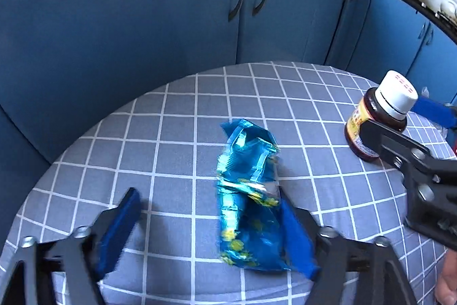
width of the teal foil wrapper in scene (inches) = 1.2
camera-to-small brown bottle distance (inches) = 4.2
